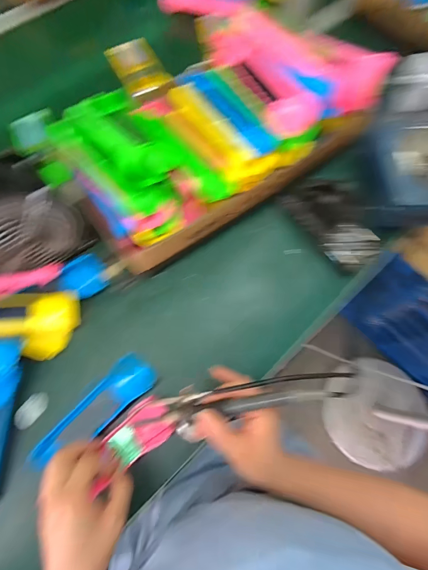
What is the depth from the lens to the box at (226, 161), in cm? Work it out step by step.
Edge pixels: (100, 235), (389, 51)
Physical span parallel to the image plane ≈ 47.6 cm
Span in the image = √((389 − 100)² + (235 − 51)²) = 343 px
Focal length ≈ 280 px
Distance = focal length × physical span / span in the image = 280 × 47.6 / 343 = 38.9 cm
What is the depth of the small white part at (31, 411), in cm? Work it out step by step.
Edge pixels: (47, 394), (15, 426)
Physical span parallel to the image plane ≈ 5.8 cm
Span in the image = √((47 − 15)² + (426 − 394)²) = 45 px
Distance = focal length × physical span / span in the image = 280 × 5.8 / 45 = 36.1 cm
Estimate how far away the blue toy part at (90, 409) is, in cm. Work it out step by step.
Edge pixels: (39, 468), (146, 361)
Physical span parallel to the image plane ≈ 18.8 cm
Span in the image = √((146 − 39)² + (468 − 361)²) = 151 px
Distance = focal length × physical span / span in the image = 280 × 18.8 / 151 = 34.9 cm
